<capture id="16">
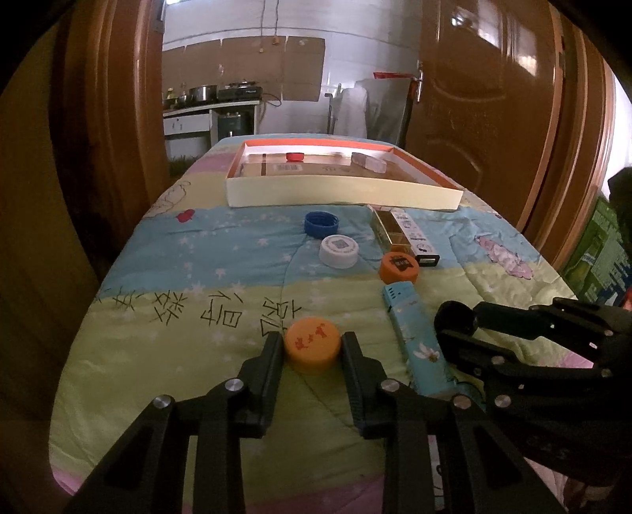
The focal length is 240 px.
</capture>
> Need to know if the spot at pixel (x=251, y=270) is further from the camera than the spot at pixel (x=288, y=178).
no
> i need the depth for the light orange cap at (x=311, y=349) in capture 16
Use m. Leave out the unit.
0.112
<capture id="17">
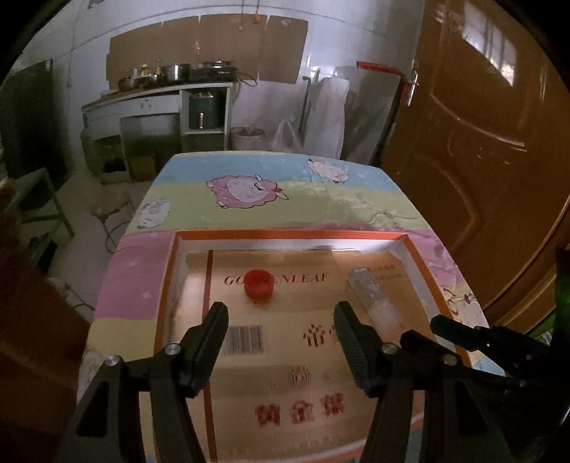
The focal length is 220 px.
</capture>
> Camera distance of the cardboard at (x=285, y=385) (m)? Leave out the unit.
0.155
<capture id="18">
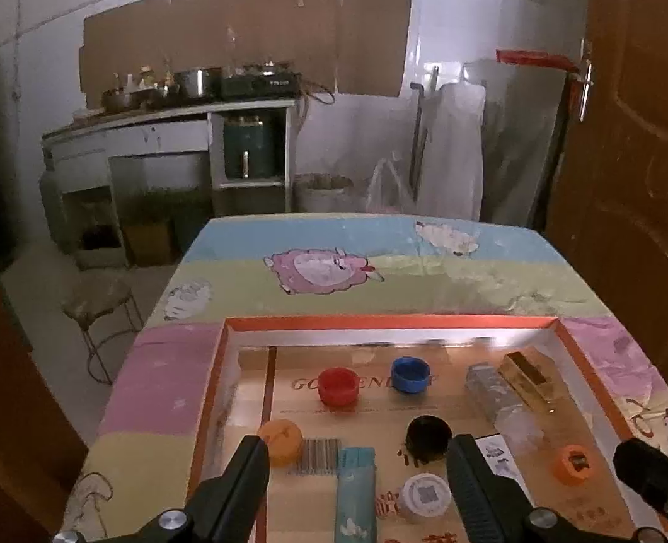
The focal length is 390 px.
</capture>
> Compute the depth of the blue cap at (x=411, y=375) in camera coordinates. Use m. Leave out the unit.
0.284
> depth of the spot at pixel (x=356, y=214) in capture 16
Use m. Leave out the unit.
0.241
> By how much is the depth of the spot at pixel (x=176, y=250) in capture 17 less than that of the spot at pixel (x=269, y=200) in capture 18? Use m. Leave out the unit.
1.474
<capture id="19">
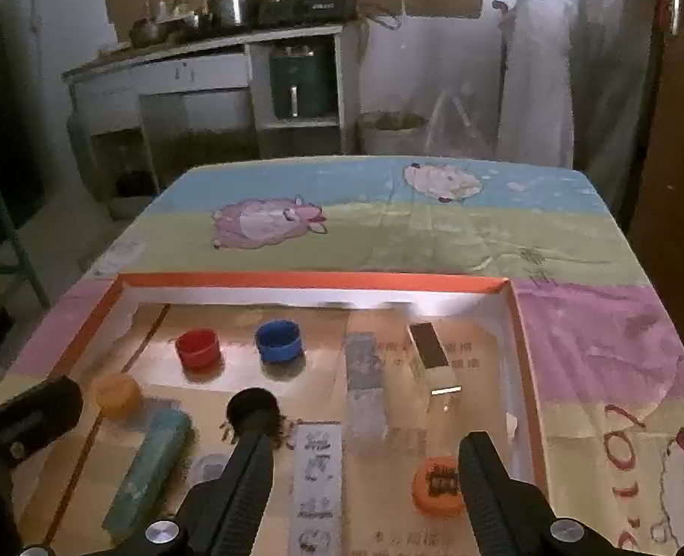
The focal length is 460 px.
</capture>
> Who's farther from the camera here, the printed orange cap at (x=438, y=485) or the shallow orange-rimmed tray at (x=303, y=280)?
shallow orange-rimmed tray
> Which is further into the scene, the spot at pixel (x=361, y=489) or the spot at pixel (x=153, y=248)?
spot at pixel (x=153, y=248)
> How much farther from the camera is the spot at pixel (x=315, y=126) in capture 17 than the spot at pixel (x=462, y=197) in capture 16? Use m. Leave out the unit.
0.844
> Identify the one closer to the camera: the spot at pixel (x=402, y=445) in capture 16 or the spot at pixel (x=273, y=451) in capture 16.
spot at pixel (x=402, y=445) in capture 16
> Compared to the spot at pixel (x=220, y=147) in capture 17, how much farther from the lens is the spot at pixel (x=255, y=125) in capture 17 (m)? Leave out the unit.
0.246
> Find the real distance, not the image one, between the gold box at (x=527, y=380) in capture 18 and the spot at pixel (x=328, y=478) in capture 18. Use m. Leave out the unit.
0.171
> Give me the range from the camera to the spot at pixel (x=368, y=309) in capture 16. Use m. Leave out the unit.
0.150
